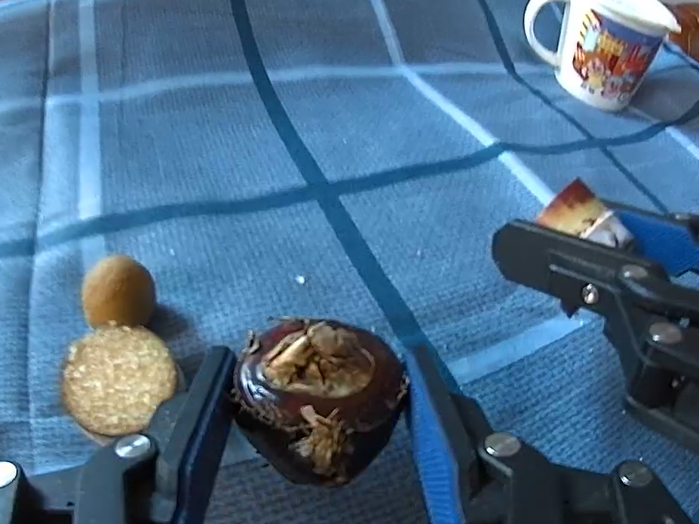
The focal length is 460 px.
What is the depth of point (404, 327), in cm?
16.2
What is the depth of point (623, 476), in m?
0.062
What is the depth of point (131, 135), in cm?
22.3
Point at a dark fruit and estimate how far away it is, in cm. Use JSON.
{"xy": [320, 390], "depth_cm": 9.9}
